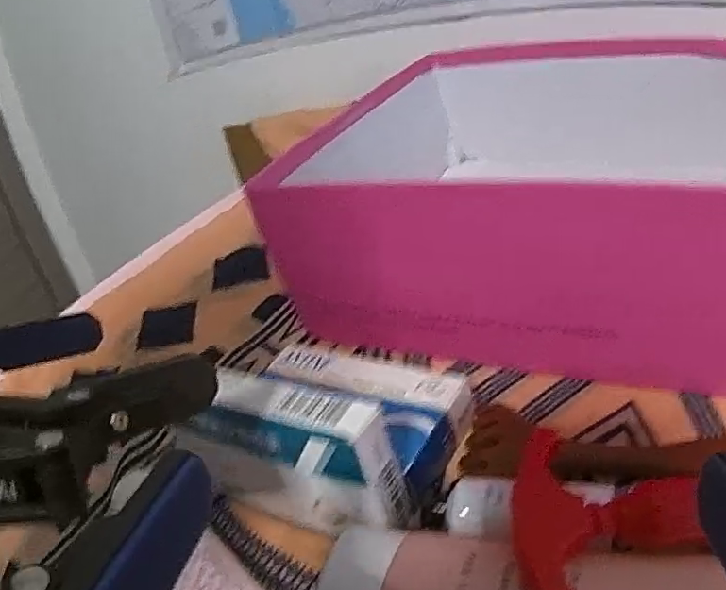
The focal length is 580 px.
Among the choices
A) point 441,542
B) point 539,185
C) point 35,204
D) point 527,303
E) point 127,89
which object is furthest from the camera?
point 35,204

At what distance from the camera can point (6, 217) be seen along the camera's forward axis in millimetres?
1244

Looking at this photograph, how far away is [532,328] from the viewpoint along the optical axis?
0.845ft

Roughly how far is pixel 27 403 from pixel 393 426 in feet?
0.485

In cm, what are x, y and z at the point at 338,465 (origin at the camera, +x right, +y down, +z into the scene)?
(-1.0, 5.9, 19.6)

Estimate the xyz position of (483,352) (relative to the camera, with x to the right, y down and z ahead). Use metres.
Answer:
(0.060, 0.029, 0.286)

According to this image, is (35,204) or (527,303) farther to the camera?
(35,204)

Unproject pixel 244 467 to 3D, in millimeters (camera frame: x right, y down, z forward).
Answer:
(-52, 72, 236)

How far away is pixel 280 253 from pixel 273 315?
0.276 ft

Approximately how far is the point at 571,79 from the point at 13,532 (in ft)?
1.605

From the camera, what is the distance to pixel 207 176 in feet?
2.860

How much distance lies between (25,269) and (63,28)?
2.111 ft

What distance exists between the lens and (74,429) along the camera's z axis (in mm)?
130

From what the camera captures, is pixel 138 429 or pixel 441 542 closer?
pixel 138 429

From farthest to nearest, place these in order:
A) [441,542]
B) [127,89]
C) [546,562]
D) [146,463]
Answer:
[127,89] > [146,463] > [441,542] > [546,562]

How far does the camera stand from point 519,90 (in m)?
0.429

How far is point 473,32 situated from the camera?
48.9cm

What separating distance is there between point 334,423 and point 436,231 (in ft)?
0.334

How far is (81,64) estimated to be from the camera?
3.084 feet

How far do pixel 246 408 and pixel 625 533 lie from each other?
0.463 feet

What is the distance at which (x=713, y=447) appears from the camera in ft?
0.621

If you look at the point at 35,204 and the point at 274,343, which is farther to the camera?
the point at 35,204

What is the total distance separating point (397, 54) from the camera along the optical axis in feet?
1.804
